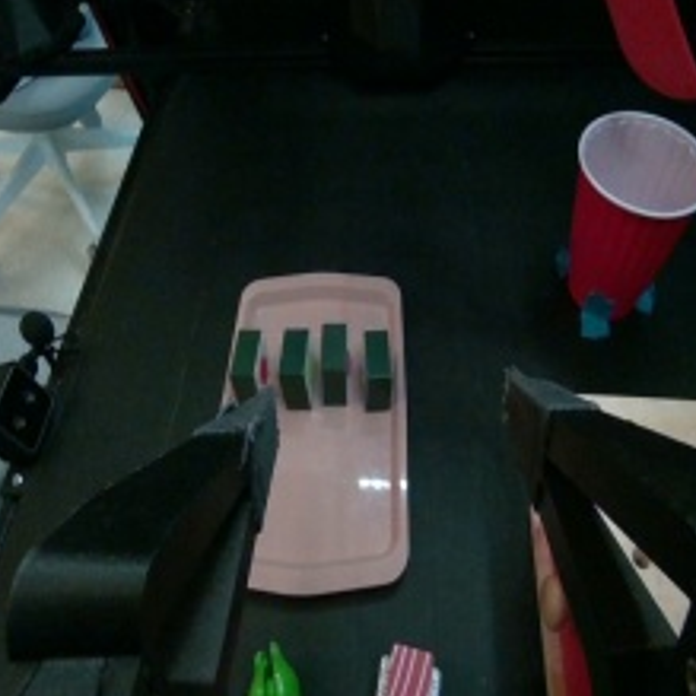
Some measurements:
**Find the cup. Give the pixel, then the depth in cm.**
(x=634, y=211), 37 cm

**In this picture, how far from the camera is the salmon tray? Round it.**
37 cm

